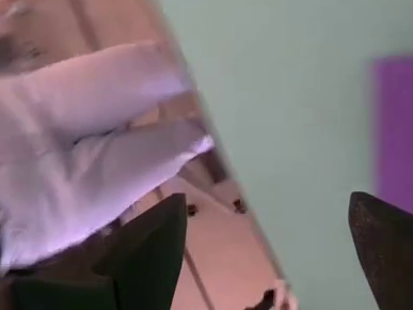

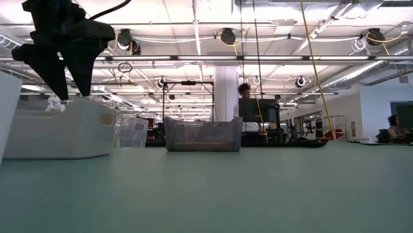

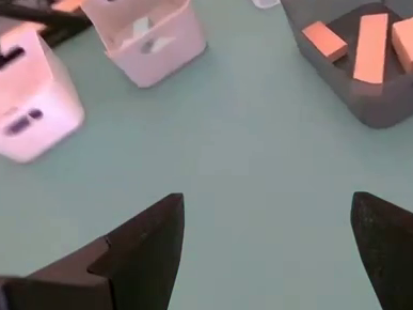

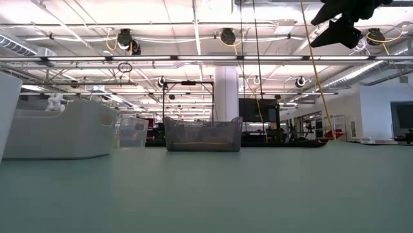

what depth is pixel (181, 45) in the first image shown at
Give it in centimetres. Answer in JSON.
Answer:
{"result_cm": 22.9}
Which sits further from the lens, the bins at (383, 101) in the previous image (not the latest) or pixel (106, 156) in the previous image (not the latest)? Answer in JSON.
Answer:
{"result": "pixel (106, 156) in the previous image (not the latest)"}
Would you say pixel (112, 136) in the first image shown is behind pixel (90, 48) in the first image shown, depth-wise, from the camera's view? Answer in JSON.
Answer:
{"result": false}
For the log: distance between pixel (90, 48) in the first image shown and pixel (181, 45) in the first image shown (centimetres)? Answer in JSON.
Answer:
{"result_cm": 178.3}
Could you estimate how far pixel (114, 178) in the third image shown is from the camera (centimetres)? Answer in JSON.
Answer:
{"result_cm": 43.8}
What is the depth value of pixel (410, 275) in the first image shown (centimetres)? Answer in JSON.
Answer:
{"result_cm": 7.2}
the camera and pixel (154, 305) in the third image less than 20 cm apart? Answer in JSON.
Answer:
{"result": true}
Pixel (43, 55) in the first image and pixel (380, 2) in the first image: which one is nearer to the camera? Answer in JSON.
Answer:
{"result": "pixel (380, 2) in the first image"}
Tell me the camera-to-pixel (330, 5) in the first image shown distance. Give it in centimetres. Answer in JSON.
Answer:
{"result_cm": 14.7}
